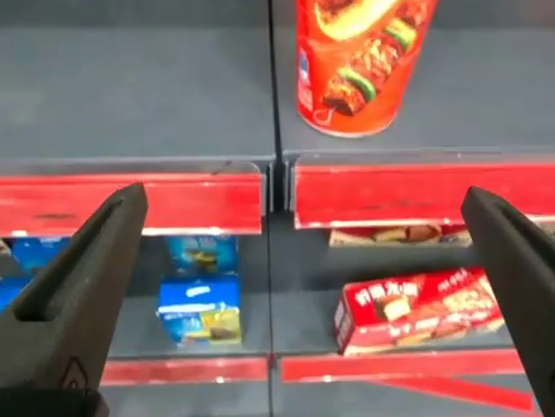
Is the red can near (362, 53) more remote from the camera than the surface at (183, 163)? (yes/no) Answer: no
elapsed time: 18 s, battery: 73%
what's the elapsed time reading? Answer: The elapsed time is 18 s.
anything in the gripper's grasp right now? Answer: No, nothing
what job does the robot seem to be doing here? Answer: It looks like it's picking or stocking packaged goods on store-style shelves.
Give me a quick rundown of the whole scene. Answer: The camera looks at dark grey store-style shelves with red strips along their front edges. Packaged goods sit on them, including a red cylindrical container up top and blue and red boxes lower down. Dark gripper fingers come in from both sides of the view.
